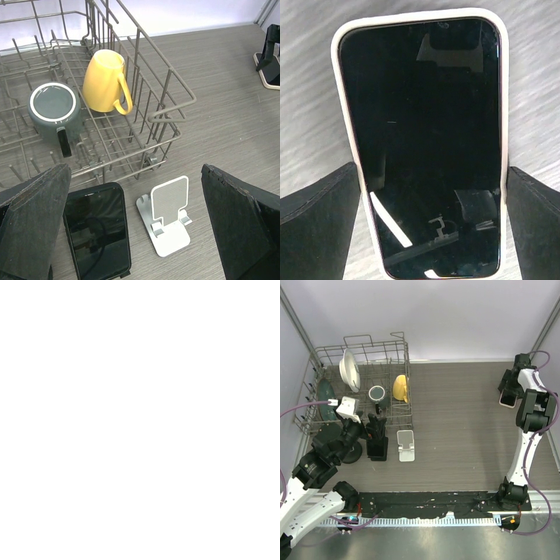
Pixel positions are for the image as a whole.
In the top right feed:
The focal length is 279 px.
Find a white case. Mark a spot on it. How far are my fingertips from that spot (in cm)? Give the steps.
Where the fingertips would meet: pixel (431, 171), depth ~ 14.9 cm
White case: pixel (429, 124), depth ~ 13.2 cm
Ahead = object depth - fingertip depth = 13.2 - 14.9 = -1.7 cm
Right of the fingertips ~ -0.1 cm
Down from the fingertips ~ -2.4 cm
Distance = sqrt(ahead**2 + right**2 + down**2) = sqrt((-1.7)**2 + (-0.1)**2 + (-2.4)**2) = 2.9 cm
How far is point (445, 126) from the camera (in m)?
0.133
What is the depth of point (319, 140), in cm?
14.6
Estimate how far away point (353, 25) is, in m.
0.118
